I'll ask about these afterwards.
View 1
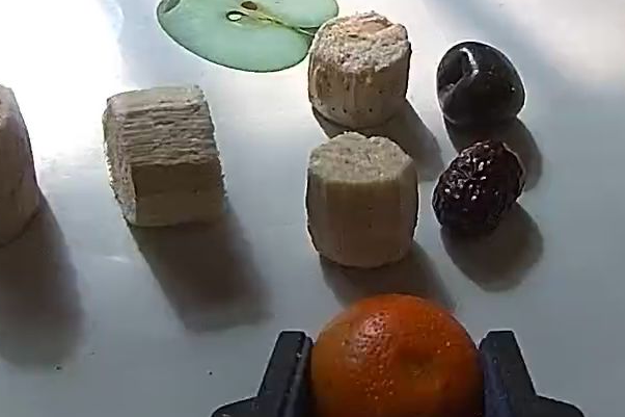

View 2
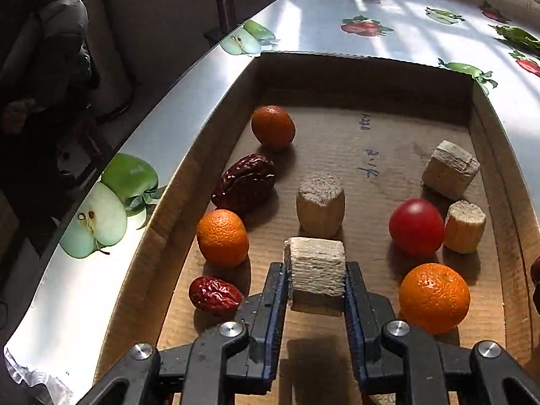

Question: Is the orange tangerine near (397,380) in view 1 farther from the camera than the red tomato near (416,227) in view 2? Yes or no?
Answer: no

